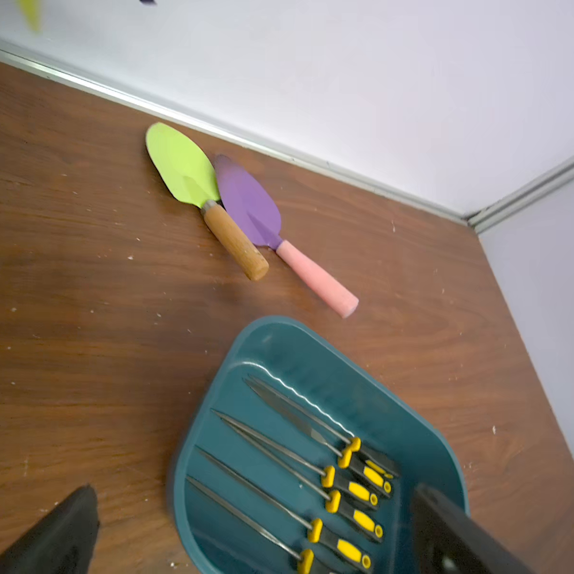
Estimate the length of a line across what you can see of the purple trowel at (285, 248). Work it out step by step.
True size ≈ 21.1 cm
Endpoints: (212, 162), (344, 317)
Apparent size = √((344 - 212)² + (317 - 162)²) = 204 px
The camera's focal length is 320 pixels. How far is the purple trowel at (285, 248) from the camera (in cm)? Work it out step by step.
Distance = focal length · true size / apparent size = 320 · 21.1 / 204 = 33.1 cm
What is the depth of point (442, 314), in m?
0.499
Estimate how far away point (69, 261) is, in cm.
25.2
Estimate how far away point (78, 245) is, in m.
0.260
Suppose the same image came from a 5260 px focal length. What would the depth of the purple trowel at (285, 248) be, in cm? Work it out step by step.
Distance = focal length · true size / apparent size = 5260 · 21.1 / 204 = 544.0 cm
